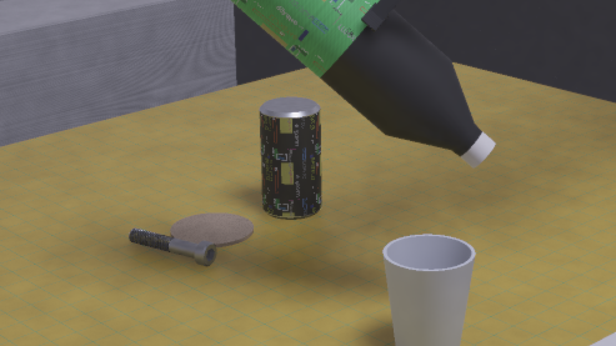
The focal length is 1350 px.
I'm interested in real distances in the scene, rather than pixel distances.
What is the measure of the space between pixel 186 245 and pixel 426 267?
0.936ft

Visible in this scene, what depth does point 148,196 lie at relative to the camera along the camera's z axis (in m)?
1.543

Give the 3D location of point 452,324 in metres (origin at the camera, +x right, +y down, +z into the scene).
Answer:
(0.123, 0.128, 1.141)

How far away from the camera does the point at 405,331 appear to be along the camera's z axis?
1.146m

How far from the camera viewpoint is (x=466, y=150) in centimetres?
118.5

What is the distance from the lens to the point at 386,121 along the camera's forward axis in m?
1.168

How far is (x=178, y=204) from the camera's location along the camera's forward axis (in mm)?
1519

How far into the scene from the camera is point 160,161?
5.429 feet

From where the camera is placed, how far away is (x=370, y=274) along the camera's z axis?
1.330 m

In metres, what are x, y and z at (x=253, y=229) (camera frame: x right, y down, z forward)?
(-0.058, 0.060, 1.434)

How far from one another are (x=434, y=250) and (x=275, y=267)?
22.1 centimetres

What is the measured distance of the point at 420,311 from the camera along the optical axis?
3.704 feet

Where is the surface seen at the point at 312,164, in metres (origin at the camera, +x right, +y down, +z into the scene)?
(0.005, -0.009, 1.453)

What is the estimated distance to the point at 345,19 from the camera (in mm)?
1143
